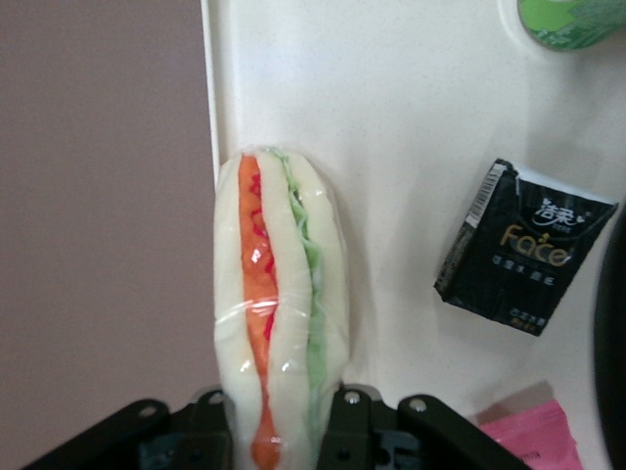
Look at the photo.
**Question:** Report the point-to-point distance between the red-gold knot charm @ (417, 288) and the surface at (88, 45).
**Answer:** I don't see any red-gold knot charm in this image.

**Question:** What's the camera depth reading for the surface at (371, 162)?
**Answer:** Measured from the camera, the surface at (371, 162) is 195 millimetres away.

**Question:** Tell me the distance from the viewpoint to the surface at (246, 243).
**Answer:** The distance between the camera and the surface at (246, 243) comes out to 134 millimetres.

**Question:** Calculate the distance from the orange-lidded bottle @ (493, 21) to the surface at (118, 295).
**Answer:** I can't spot any orange-lidded bottle.

**Question:** distance camera the sandwich
**Answer:** The photo places the sandwich at a depth of 122 millimetres.

